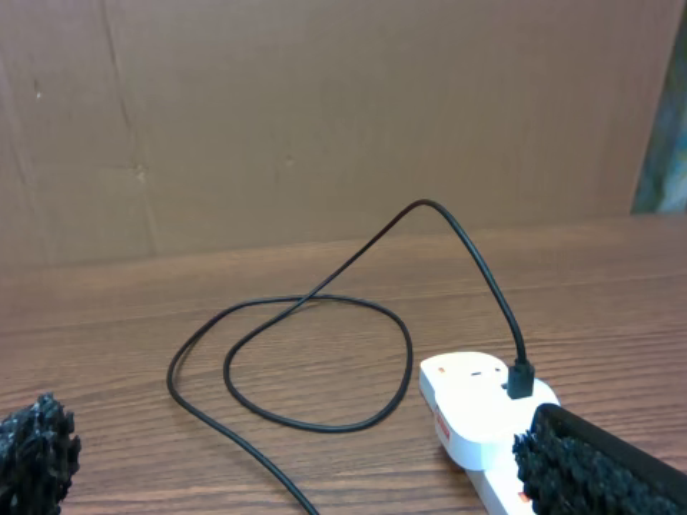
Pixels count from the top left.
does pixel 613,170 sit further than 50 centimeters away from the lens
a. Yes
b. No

a

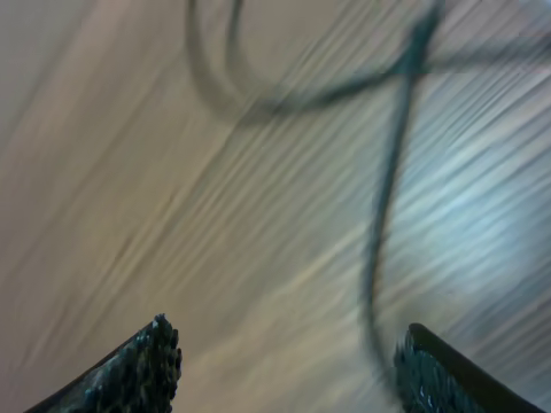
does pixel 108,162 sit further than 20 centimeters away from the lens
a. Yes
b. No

a

